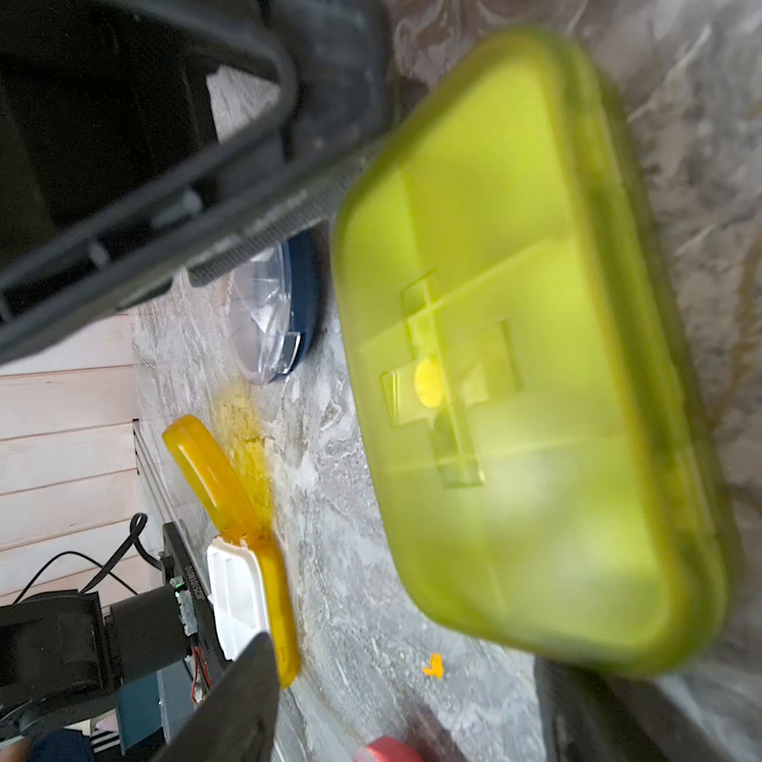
In the wrist camera view, aligning the jaws with the small orange crumb at pixel column 433, row 665 takes a move of 0.6 centimetres right and 4.5 centimetres down.
